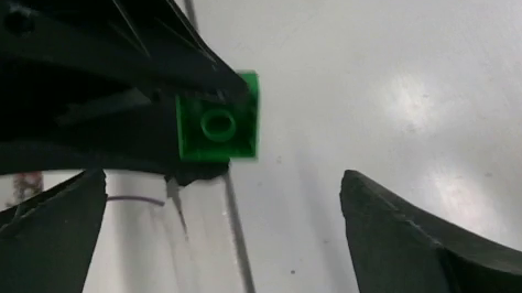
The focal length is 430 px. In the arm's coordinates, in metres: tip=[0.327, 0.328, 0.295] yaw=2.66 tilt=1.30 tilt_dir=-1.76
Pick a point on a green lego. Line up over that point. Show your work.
Green lego: at (215, 131)
Where the gripper would land: (492, 221)
Offset right in the image ~ -0.010 m
Offset up in the image ~ 0.019 m
Image right, in the arm's axes = (cos(yaw), sin(yaw)) = (cos(2.66), sin(2.66)) = (-0.886, 0.463)
Image up, in the arm's axes = (-sin(yaw), cos(yaw)) = (-0.463, -0.886)
Move = offset right * image right + offset up * image up = -0.010 * (-0.886, 0.463) + 0.019 * (-0.463, -0.886) = (0.000, -0.021) m
New position = tip + move = (0.327, 0.328) + (0.000, -0.021) = (0.327, 0.307) m
Length of the move = sqrt(0.000**2 + (-0.021)**2) = 0.021 m
Already lined up (within 0.02 m)? 0.021 >= 0.02, so no
